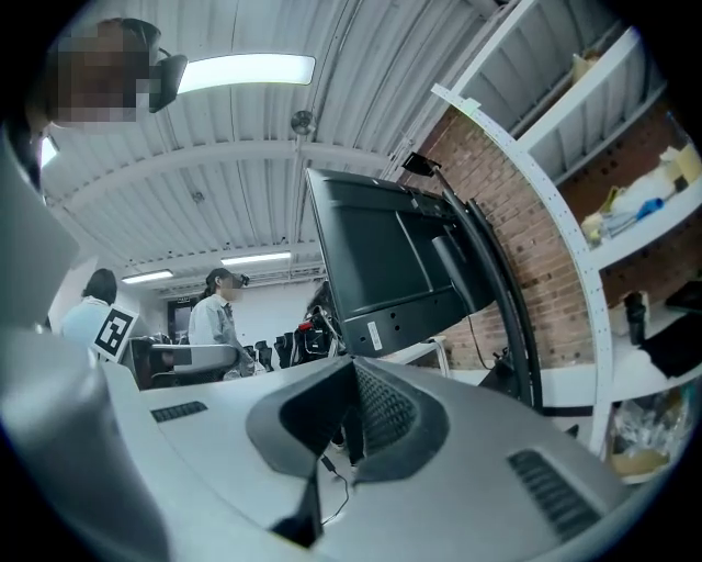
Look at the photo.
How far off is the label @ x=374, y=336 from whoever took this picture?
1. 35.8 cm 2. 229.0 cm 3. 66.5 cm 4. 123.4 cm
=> 1
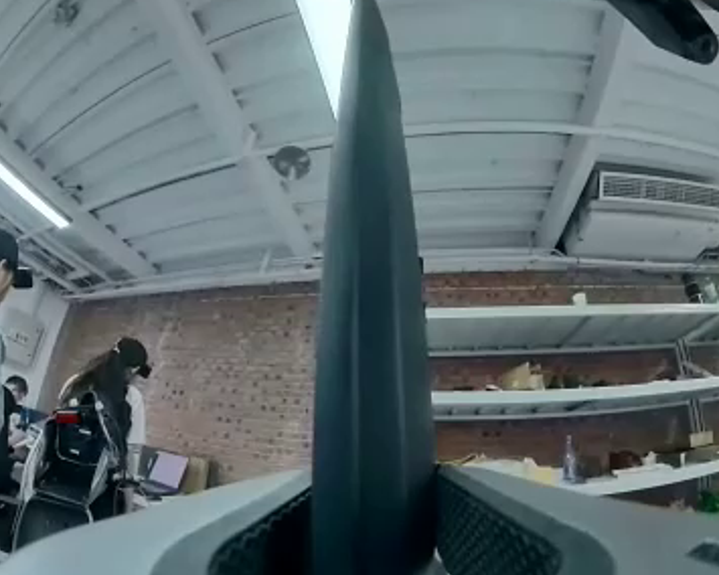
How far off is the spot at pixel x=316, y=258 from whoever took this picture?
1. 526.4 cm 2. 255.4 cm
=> 2
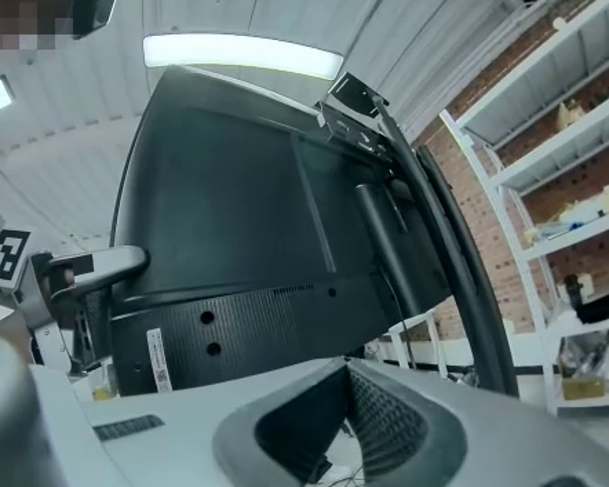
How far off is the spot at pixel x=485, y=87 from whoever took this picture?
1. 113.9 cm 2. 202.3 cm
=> 1
